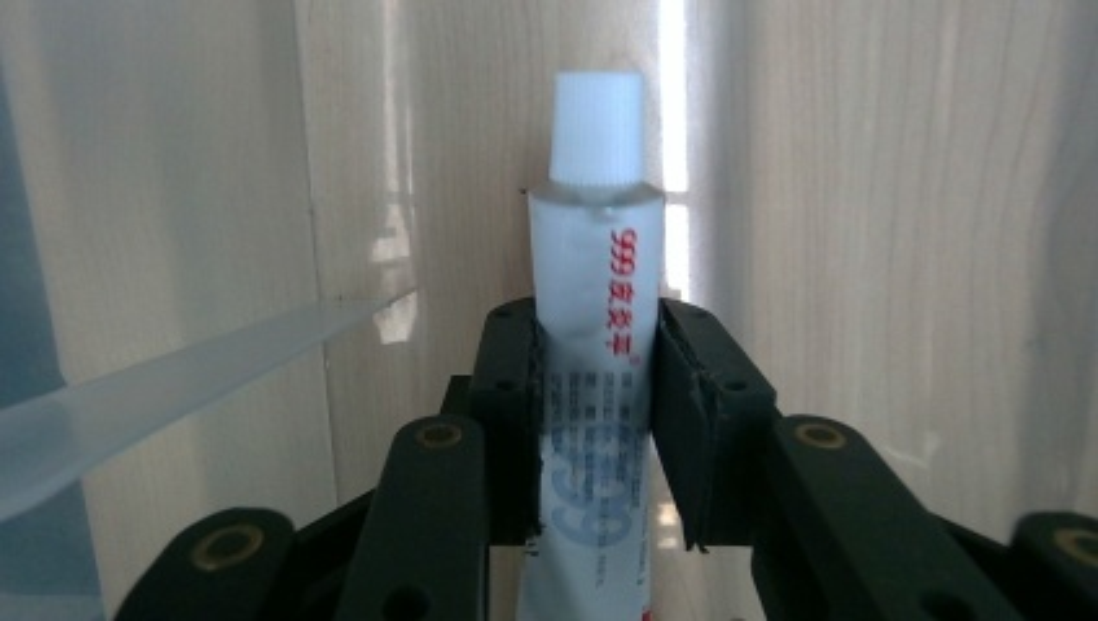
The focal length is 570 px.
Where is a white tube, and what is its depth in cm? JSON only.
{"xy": [596, 208], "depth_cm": 8.1}
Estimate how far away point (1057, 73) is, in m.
0.12
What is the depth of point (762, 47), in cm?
11.6
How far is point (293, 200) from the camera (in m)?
0.12
